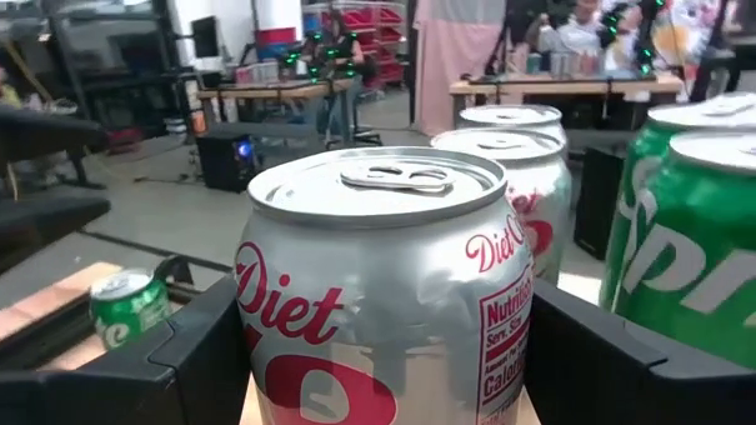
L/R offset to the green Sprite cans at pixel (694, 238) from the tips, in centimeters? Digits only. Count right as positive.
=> 10.4
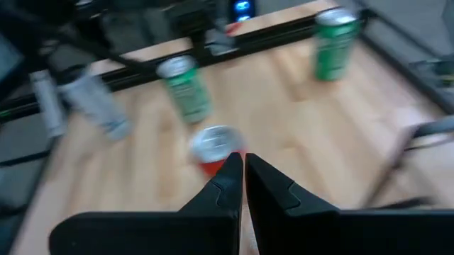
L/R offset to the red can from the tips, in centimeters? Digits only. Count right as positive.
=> -2.3
